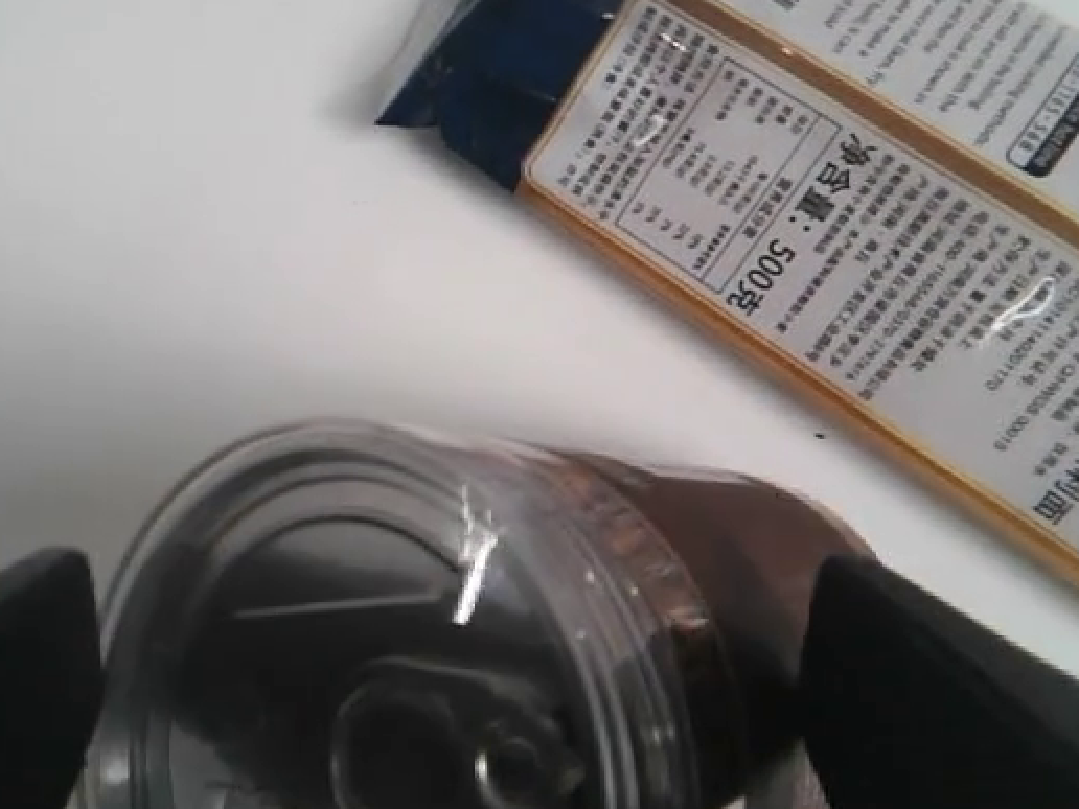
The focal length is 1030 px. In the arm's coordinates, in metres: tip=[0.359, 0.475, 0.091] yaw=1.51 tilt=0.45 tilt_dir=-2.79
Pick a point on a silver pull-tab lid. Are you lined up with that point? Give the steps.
Silver pull-tab lid: at (402, 751)
Where the gripper would land: (453, 682)
Error right in the image: about -0.003 m
Error up in the image: about -0.003 m
Image right, in the arm's axes = (cos(yaw), sin(yaw)) = (cos(1.51), sin(1.51)) = (0.061, 0.998)
Image up, in the arm's axes = (-sin(yaw), cos(yaw)) = (-0.998, 0.061)
Move = error right * image right + error up * image up = -0.003 * (0.061, 0.998) + (-0.003) * (-0.998, 0.061) = (0.003, -0.003) m
New position = tip + move = (0.359, 0.475) + (0.003, -0.003) = (0.362, 0.472) m
Distance to move = sqrt(0.003^2 + (-0.003)^2) = 0.004 m
Lined up (within 0.02 m)? 0.004 < 0.02, so yes
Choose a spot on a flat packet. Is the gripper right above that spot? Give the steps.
Flat packet: at (818, 207)
Where the gripper would land: (453, 682)
Error right in the image: about 0.056 m
Error up in the image: about 0.077 m
Image right, in the arm's axes = (cos(yaw), sin(yaw)) = (cos(1.51), sin(1.51)) = (0.061, 0.998)
Image up, in the arm's axes = (-sin(yaw), cos(yaw)) = (-0.998, 0.061)
Move = error right * image right + error up * image up = 0.056 * (0.061, 0.998) + 0.077 * (-0.998, 0.061) = (-0.073, 0.061) m
New position = tip + move = (0.359, 0.475) + (-0.073, 0.061) = (0.286, 0.536) m
Distance to move = sqrt((-0.073)^2 + 0.061^2) = 0.095 m
Lined up (within 0.02 m)? 0.095 >= 0.02, so no
